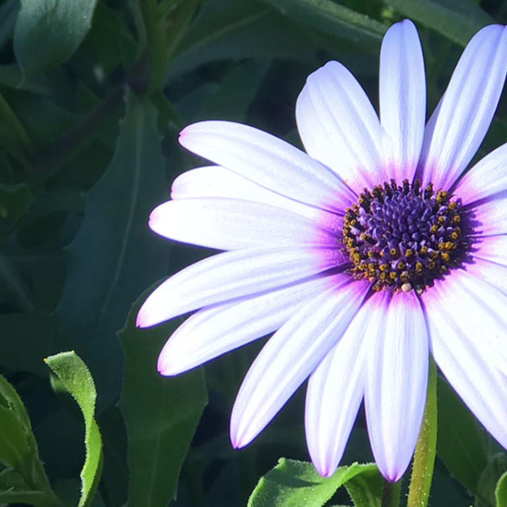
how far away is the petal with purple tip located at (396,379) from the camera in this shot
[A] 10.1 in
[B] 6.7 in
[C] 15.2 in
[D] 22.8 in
B
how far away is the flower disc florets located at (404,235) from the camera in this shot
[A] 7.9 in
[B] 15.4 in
A
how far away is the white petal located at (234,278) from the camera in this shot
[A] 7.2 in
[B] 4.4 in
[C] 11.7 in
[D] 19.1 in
A
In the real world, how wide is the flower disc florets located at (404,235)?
0.6 in
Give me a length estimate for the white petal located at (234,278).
0.9 in
